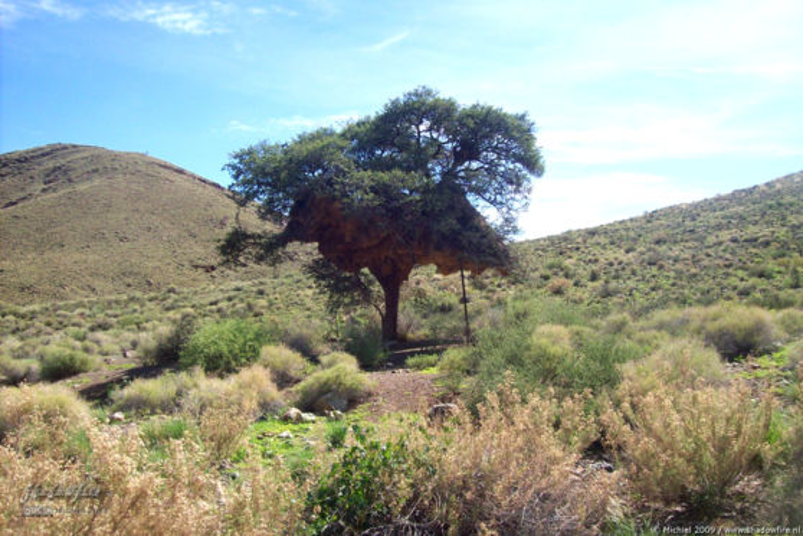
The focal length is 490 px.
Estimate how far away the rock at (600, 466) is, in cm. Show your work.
Opposite edges: (589, 465), (613, 467)
True size ≈ 25.8 cm
Size in the image = sqrt((613 - 589)^2 + (467 - 465)^2) = 24 px
Depth = focal length * true size / size in the image = 490 * 25.8 / 24 = 526.8 cm
